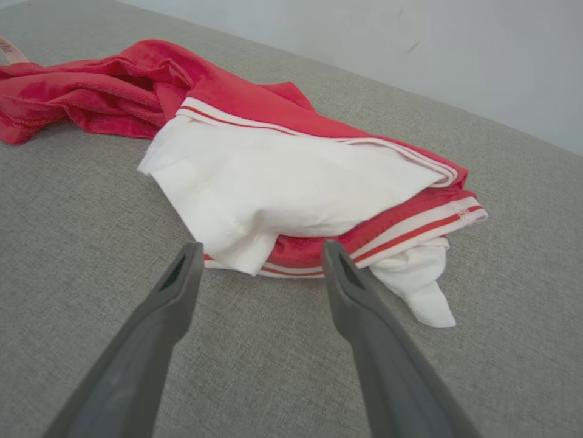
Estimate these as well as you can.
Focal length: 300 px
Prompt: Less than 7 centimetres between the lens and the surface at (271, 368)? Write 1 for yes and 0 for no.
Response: 0

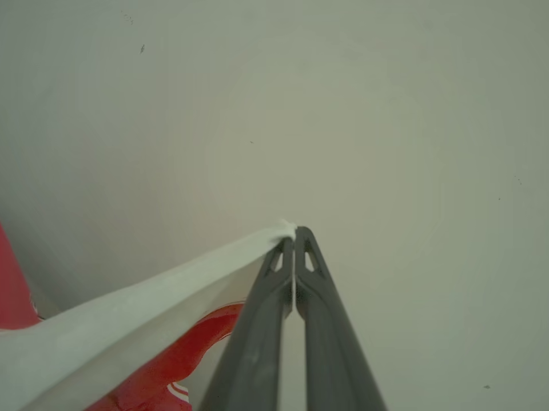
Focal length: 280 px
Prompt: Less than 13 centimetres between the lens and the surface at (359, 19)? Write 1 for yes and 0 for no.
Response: 0

